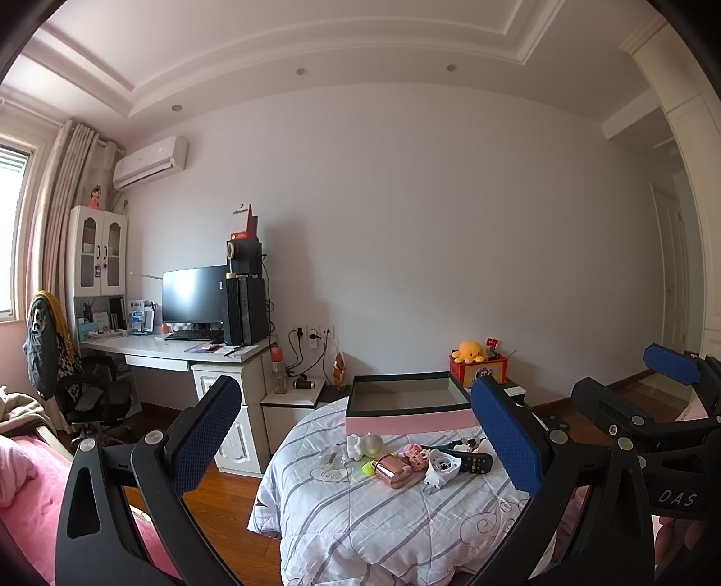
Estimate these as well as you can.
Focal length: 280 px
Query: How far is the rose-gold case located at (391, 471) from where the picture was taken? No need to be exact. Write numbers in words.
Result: three hundred fifty-seven millimetres
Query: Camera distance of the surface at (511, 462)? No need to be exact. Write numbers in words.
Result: sixty-eight millimetres
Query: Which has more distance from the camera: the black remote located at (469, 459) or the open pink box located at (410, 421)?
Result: the open pink box
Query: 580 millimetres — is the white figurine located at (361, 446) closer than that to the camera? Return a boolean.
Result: true
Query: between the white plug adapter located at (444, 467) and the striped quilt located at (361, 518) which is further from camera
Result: the white plug adapter
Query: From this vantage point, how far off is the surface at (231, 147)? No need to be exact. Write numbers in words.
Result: one thousand seven hundred thirty-eight millimetres
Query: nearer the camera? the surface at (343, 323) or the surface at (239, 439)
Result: the surface at (239, 439)
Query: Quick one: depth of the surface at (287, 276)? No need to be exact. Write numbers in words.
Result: one thousand seven hundred sixteen millimetres
